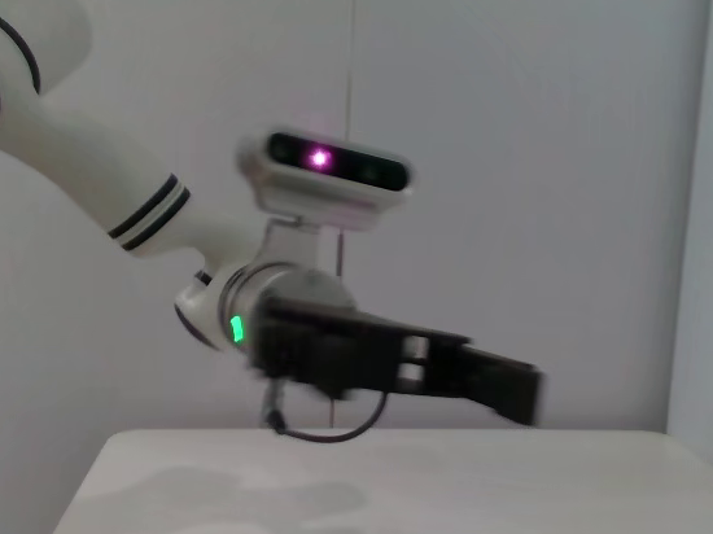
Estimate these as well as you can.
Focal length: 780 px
Query: I'd like the distance from the camera to the point at (664, 325).
Result: 842 millimetres from the camera.
Query: The point at (381, 117) — depth?
Result: The point at (381, 117) sits about 782 millimetres away.
Query: The point at (8, 279) — depth?
Result: Roughly 774 millimetres from the viewpoint.
Query: Tell me how far into the scene the point at (149, 74) sits, measured from the camera.
Result: Roughly 754 millimetres.
Query: Report the depth value at the point at (555, 77).
Result: Its depth is about 793 millimetres.
